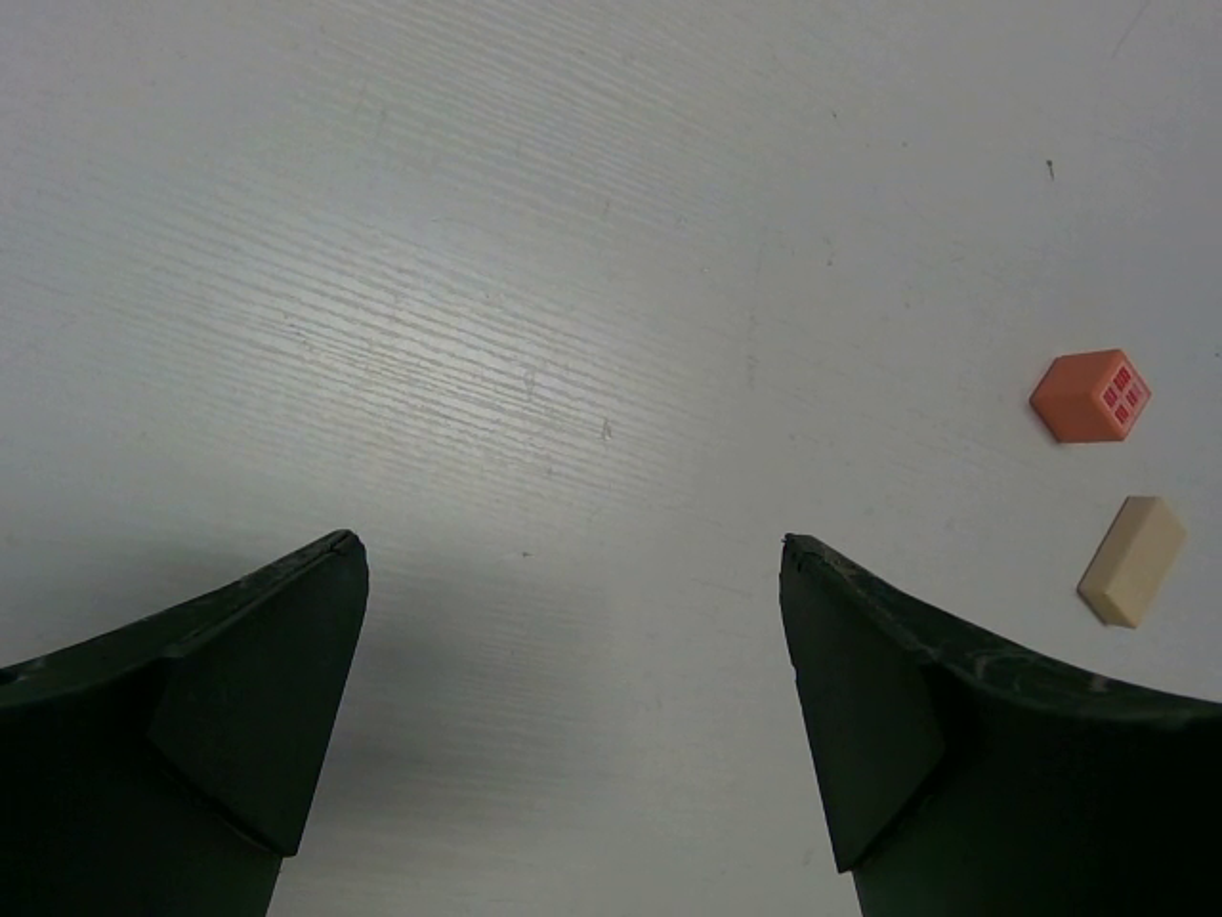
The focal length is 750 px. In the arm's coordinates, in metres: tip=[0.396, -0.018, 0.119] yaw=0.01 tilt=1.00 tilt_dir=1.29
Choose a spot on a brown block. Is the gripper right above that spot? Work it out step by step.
Brown block: pixel (1121, 581)
Going straight down, the gripper lands at: (452, 532)
Offset right in the picture ≈ 0.312 m
Offset up in the picture ≈ -0.028 m
Picture right, in the arm's axes = (cos(yaw), sin(yaw)) = (cos(0.01), sin(0.01)) = (1.000, 0.010)
Picture up, in the arm's axes = (-sin(yaw), cos(yaw)) = (-0.010, 1.000)
Move = offset right × picture right + offset up × picture up = 0.312 × (1.000, 0.010) + (-0.028) × (-0.010, 1.000) = (0.312, -0.025) m
New position = tip + move = (0.396, -0.018) + (0.312, -0.025) = (0.708, -0.043) m
Distance to move = √(0.312² + (-0.025)²) = 0.313 m
Lined up (within 0.02 m)? 0.313 ≥ 0.02, so no
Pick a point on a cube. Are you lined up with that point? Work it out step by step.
Cube: pixel (1093, 396)
Going straight down, the gripper lands at: (452, 532)
Offset right in the picture ≈ 0.268 m
Offset up in the picture ≈ 0.054 m
Picture right, in the arm's axes = (cos(yaw), sin(yaw)) = (cos(0.01), sin(0.01)) = (1.000, 0.010)
Picture up, in the arm's axes = (-sin(yaw), cos(yaw)) = (-0.010, 1.000)
Move = offset right × picture right + offset up × picture up = 0.268 × (1.000, 0.010) + 0.054 × (-0.010, 1.000) = (0.267, 0.057) m
New position = tip + move = (0.396, -0.018) + (0.267, 0.057) = (0.663, 0.039) m
Distance to move = √(0.267² + 0.057²) = 0.273 m
Lined up (within 0.02 m)? 0.273 ≥ 0.02, so no
